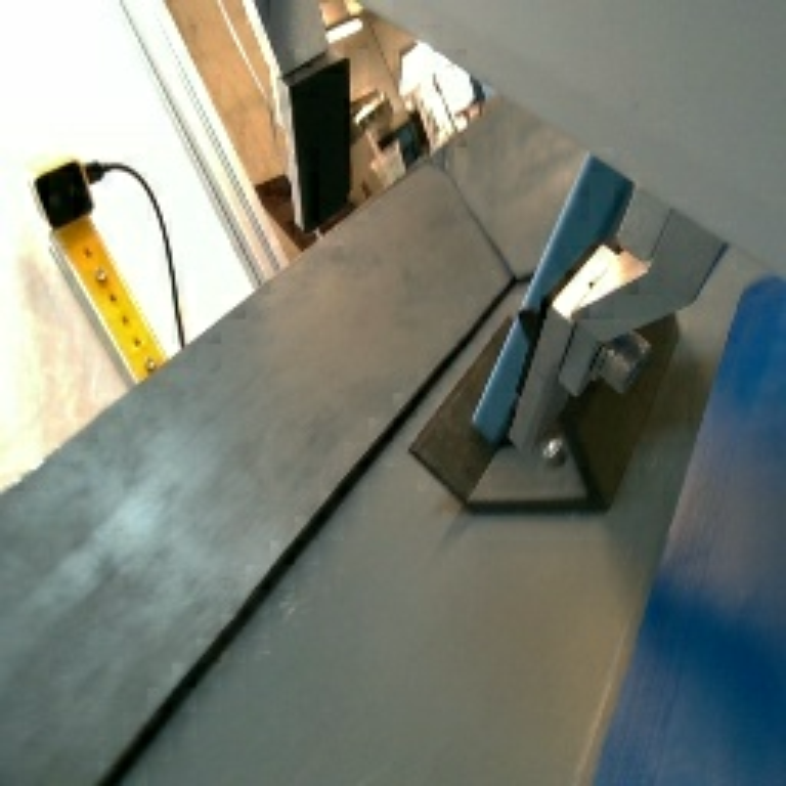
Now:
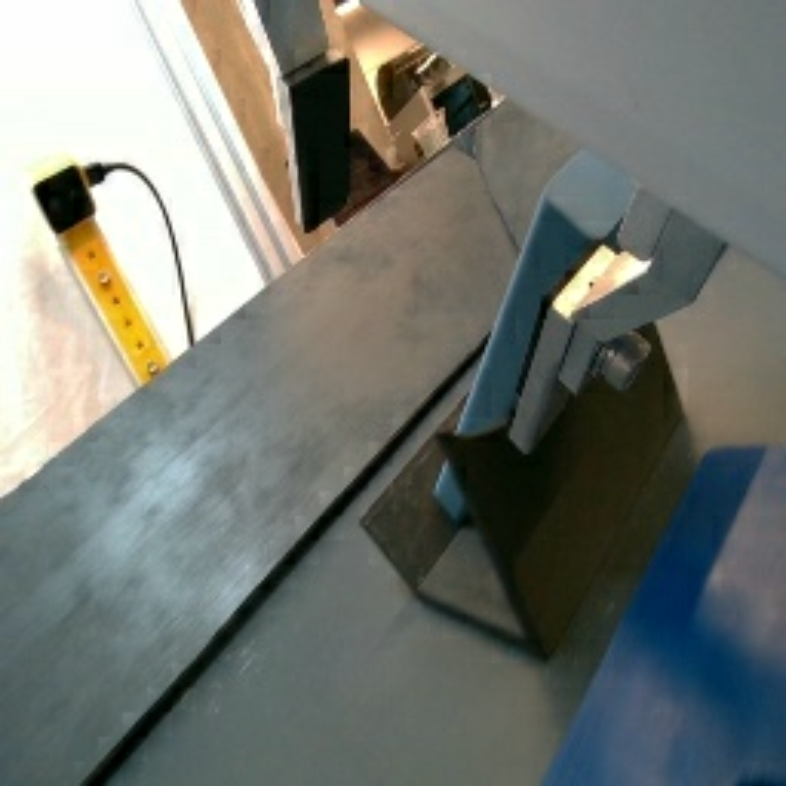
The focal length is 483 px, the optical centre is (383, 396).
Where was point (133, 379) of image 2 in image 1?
[129, 377]
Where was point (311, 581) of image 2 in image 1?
[343, 534]
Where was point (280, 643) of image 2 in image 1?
[325, 585]
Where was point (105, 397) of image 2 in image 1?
[96, 398]
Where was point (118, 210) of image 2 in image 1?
[114, 210]
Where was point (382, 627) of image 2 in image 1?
[435, 541]
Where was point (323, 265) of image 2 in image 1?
[318, 264]
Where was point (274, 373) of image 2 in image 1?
[281, 359]
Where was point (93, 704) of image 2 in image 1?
[131, 671]
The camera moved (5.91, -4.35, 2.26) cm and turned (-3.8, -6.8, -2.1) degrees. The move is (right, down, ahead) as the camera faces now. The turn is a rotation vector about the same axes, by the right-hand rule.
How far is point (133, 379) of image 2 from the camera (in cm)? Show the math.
Match in image 1: (129, 377)
Lens distortion: small
Corrected for the turn = (129, 377) rotated by (3.8, 6.8, 2.1) degrees = (198, 339)
Parallax in x = 198 - 133 = 65 px
Pixels from centre = 198 - 383 = -185 px
Depth = (focal length × move right - pixels from centre × move ahead) / parallax = (483 × 5.91 - (-185) × 2.26) / 65 = (2854.53 - (-418.1)) / 65 = 3272.63 / 65 = 50.3 cm
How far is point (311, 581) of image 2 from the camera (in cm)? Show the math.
Match in image 1: (343, 534)
Lens distortion: small, but non-square pixels can throw off triangulation
Depth by eye ≈ 32.6 cm
